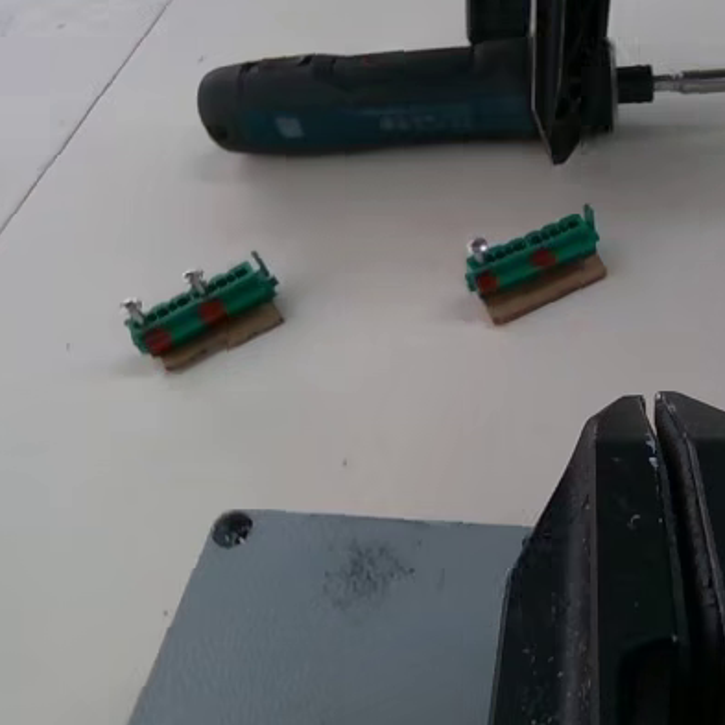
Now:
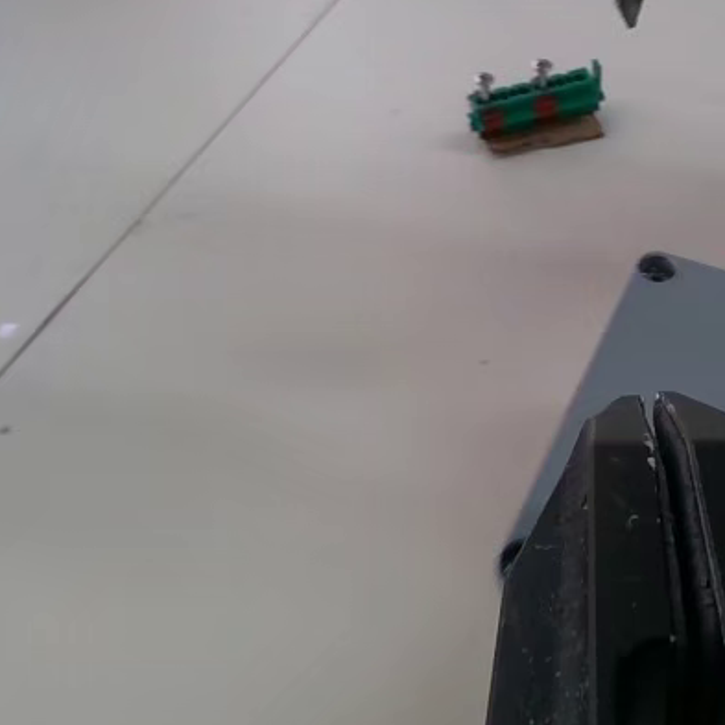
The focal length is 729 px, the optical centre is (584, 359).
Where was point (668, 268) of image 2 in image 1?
[244, 526]
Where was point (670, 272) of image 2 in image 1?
[246, 531]
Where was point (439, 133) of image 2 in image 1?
[112, 358]
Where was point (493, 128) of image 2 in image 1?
[161, 347]
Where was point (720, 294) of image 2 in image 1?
[296, 542]
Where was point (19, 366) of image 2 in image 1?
out of view
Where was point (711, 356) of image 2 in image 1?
[279, 625]
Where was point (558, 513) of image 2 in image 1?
on the gripper
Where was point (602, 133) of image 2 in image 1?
[282, 319]
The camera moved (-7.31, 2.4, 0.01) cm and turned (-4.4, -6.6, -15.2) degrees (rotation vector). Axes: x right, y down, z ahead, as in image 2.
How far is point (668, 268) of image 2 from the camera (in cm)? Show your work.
In image 1: (244, 526)
Lens distortion: small
Corrected for the turn = (244, 526) rotated by (4.4, 6.6, 15.2) degrees = (321, 384)
Parallax in x = 321 − 668 = -347 px
Pixels from centre = 321 − 584 = -263 px
Depth = (focal length × move right − pixels from centre × move ahead) ÷ parallax = (729 × (-7.31) − (-263) × 0.01) ÷ (-347) = (-5328.99 − (-2.63)) ÷ (-347) = -5326.36 ÷ (-347) = 15.3 cm
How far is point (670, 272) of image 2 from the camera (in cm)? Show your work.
In image 1: (246, 531)
Lens distortion: small
Corrected for the turn = (246, 531) rotated by (4.4, 6.6, 15.2) degrees = (322, 389)
Parallax in x = 322 − 670 = -348 px
Pixels from centre = 322 − 584 = -262 px
Depth = (focal length × move right − pixels from centre × move ahead) ÷ parallax = (729 × (-7.31) − (-262) × 0.01) ÷ (-348) = (-5328.99 − (-2.62)) ÷ (-348) = -5326.37 ÷ (-348) = 15.3 cm
